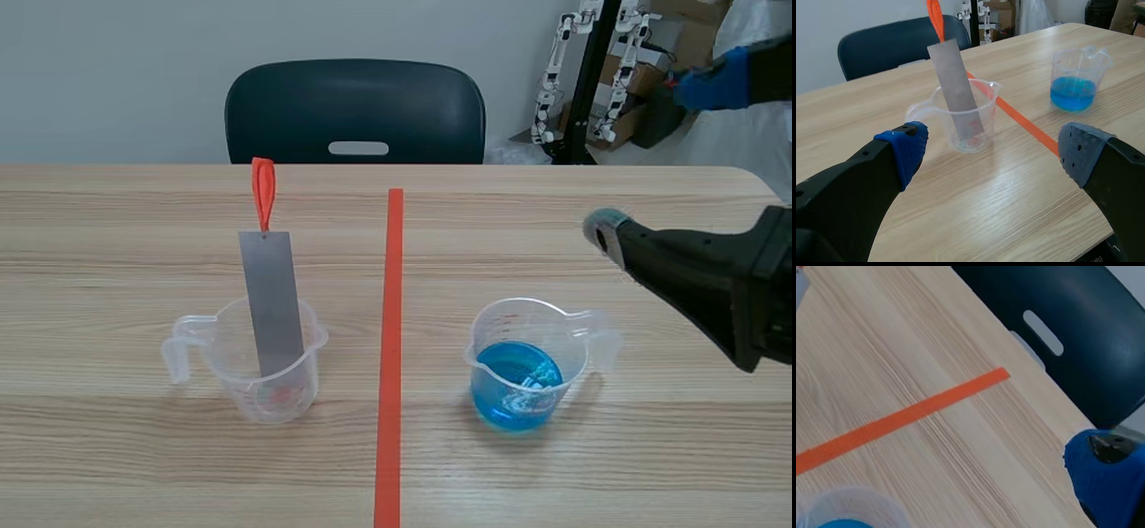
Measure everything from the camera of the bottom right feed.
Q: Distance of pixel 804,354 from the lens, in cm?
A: Roughly 45.4 cm.
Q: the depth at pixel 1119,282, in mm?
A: Depth: 698 mm.
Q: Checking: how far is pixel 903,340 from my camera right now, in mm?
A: It's roughly 528 mm from the lens.
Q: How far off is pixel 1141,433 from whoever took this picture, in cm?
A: Approximately 170.7 cm.
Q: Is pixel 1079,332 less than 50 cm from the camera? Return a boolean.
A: false
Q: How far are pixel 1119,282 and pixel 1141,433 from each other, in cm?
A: Straight line: 116.9 cm.
